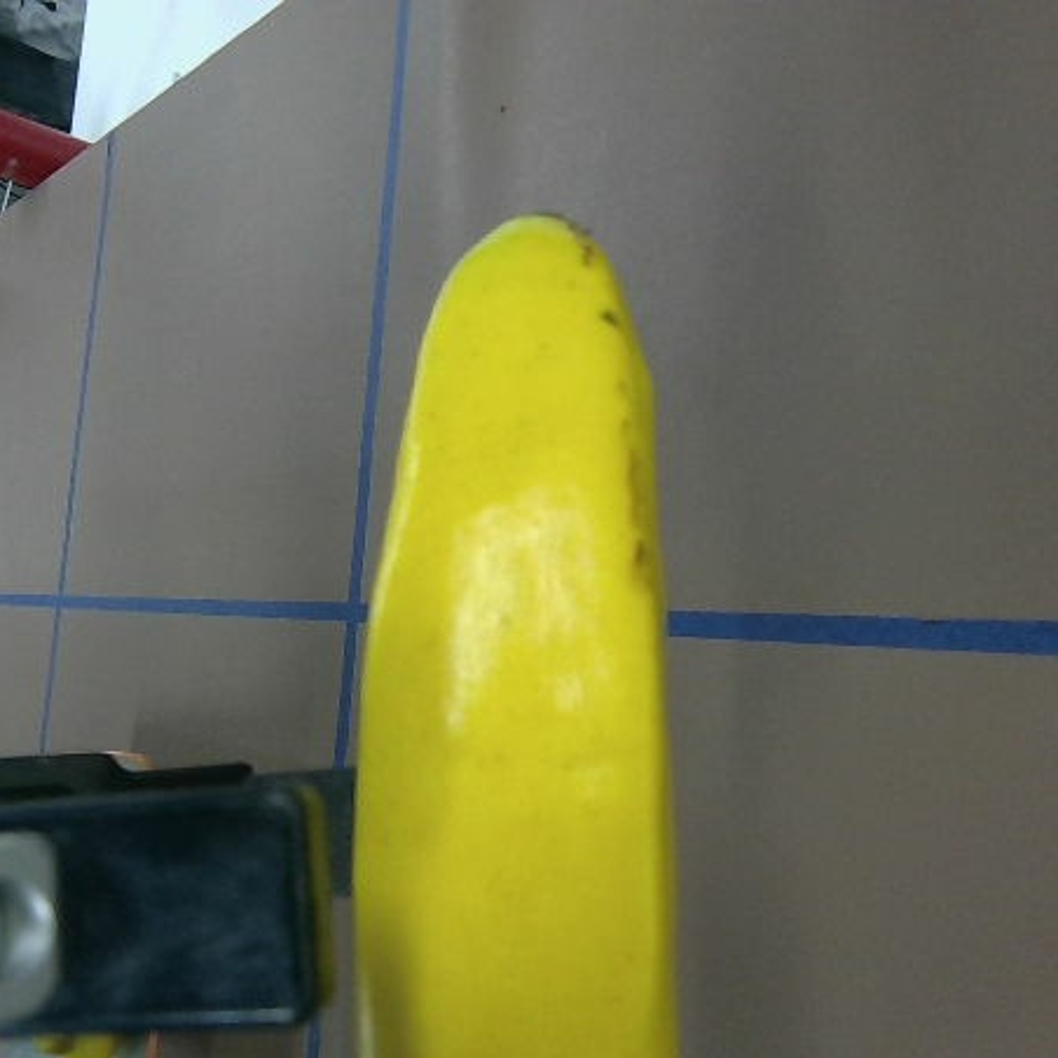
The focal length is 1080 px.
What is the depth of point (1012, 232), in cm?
33.6
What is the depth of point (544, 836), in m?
0.106
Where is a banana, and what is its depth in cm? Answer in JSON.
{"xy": [516, 848], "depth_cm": 10.6}
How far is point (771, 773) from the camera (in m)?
0.377
